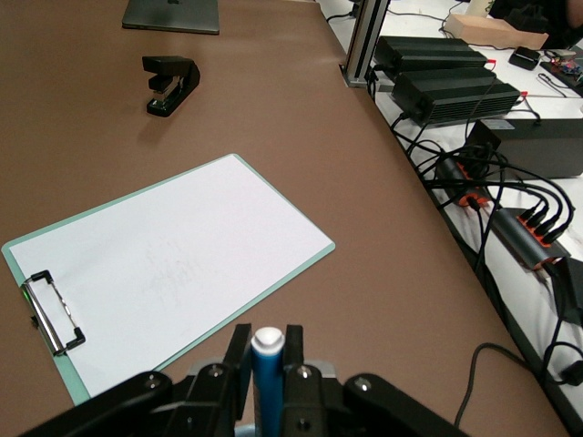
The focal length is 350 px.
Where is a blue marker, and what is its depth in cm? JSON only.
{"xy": [268, 340], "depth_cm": 14.7}
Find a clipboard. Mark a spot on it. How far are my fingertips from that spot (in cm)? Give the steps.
Where the fingertips would meet: pixel (270, 348), depth ~ 16.4 cm
Clipboard: pixel (152, 269), depth ~ 38.5 cm
Ahead = object depth - fingertip depth = 38.5 - 16.4 = 22.1 cm
Right of the fingertips ~ -14.4 cm
Down from the fingertips ~ -0.6 cm
Distance = sqrt(ahead**2 + right**2 + down**2) = sqrt(22.1**2 + (-14.4)**2 + (-0.6)**2) = 26.4 cm
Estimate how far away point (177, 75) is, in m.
0.58
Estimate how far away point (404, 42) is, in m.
0.82
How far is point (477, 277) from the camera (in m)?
0.46
